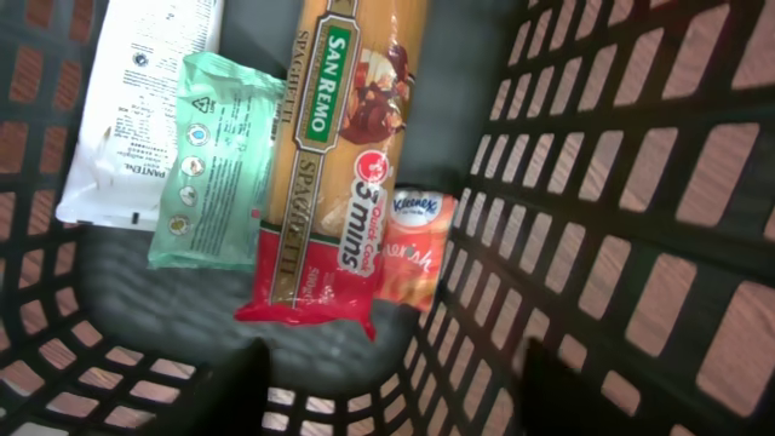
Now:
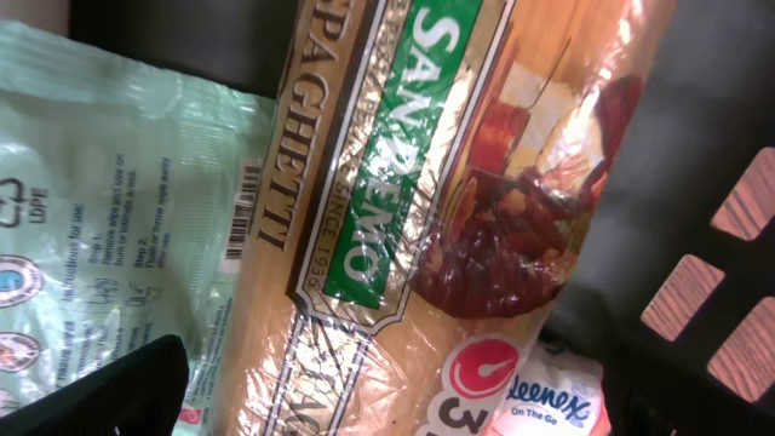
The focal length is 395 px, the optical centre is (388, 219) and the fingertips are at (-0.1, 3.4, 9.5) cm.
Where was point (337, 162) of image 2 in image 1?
[307, 89]
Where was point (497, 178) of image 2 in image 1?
[363, 88]
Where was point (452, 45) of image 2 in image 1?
[343, 46]
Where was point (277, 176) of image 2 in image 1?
[287, 97]
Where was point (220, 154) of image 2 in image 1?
[268, 98]
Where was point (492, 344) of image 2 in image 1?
[372, 154]
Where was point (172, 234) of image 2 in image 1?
[251, 123]
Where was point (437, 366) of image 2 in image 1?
[352, 166]
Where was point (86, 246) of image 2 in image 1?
[223, 124]
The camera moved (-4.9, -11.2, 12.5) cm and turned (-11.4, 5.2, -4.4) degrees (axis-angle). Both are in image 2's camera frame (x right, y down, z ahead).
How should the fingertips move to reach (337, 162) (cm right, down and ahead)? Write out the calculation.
Match in image 1: (307, 89)
Lens distortion: small
Corrected for the turn = (307, 89) rotated by (11.4, -5.2, 4.4) degrees = (274, -18)
Shift in y = -18 - 162 = -180 px
Pixels from centre = -18 - 219 = -237 px
Depth = (focal length * move down - pixels from centre * move ahead) / shift = (395 * (-11.2) - (-237) * 12.5) / (-180) = (-4424 - (-2962.5)) / (-180) = -1461.5 / (-180) = 8.1 cm
Right of the camera = (x - centre x) * depth / focal length = (337 - 388) * 8.1 / 395 = -1.0 cm
Down from the camera = (y - centre y) * depth / focal length = (162 - 219) * 8.1 / 395 = -1.2 cm
Offset = (right, down, depth) - fingertips = (-1.0, -1.2, 8.1) - (-0.1, 3.4, 9.5) = (-0.9, -4.6, -1.4) cm
Is that point where the fingertips would close? no
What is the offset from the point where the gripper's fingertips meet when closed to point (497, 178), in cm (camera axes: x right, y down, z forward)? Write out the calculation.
Match in image 1: (363, 88)
Lens distortion: small
Corrected for the turn = (363, 88) rotated by (11.4, -5.2, 4.4) degrees = (337, -12)
Shift in y = -12 - 178 = -190 px
Pixels from centre = -12 - 219 = -231 px
Depth = (focal length * move down - pixels from centre * move ahead) / shift = (395 * (-11.2) - (-231) * 12.5) / (-190) = (-4424 - (-2887.5)) / (-190) = -1536.5 / (-190) = 8.1 cm
Right of the camera = (x - centre x) * depth / focal length = (497 - 388) * 8.1 / 395 = 2.2 cm
Down from the camera = (y - centre y) * depth / focal length = (178 - 219) * 8.1 / 395 = -0.8 cm
Offset = (right, down, depth) - fingertips = (2.2, -0.8, 8.1) - (-0.1, 3.4, 9.5) = (2.3, -4.2, -1.4) cm
Is that point where the fingertips would close? no
